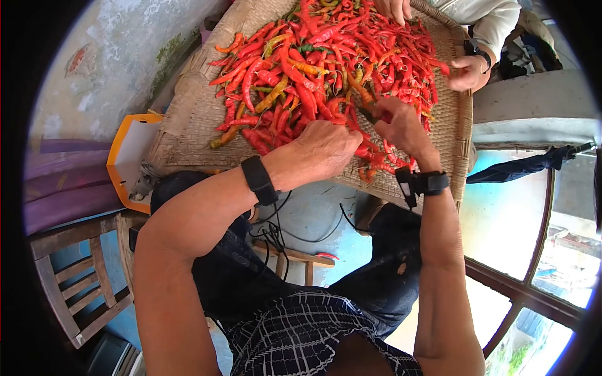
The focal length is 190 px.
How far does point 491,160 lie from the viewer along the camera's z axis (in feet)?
2.328

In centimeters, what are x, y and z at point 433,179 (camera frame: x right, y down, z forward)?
(17.1, -1.9, 24.5)

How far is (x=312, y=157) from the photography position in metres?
0.224

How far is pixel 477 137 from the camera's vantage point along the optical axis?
750mm

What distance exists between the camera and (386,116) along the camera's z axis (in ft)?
1.046

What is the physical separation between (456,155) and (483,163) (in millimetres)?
720

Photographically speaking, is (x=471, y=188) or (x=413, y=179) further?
(x=471, y=188)

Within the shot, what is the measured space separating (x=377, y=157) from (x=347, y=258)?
53.3cm

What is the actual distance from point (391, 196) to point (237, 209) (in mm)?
293

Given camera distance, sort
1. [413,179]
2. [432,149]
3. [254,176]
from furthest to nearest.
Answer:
[413,179] → [432,149] → [254,176]

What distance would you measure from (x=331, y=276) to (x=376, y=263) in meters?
0.438

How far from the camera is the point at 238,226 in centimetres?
29.8

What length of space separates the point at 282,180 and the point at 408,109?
0.225m

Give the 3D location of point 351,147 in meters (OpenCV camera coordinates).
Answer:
(0.046, -0.060, 0.249)

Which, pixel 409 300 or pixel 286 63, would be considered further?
pixel 409 300

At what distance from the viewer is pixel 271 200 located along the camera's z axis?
20.9 cm

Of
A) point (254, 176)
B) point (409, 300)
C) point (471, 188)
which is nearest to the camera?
point (254, 176)

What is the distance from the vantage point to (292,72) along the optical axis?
260mm

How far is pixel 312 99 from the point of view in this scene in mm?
292

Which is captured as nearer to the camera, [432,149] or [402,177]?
[432,149]

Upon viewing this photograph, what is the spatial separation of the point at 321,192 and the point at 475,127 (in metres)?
0.900

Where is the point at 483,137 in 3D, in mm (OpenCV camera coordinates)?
(894, -294, 706)

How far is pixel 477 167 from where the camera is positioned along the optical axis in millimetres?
803
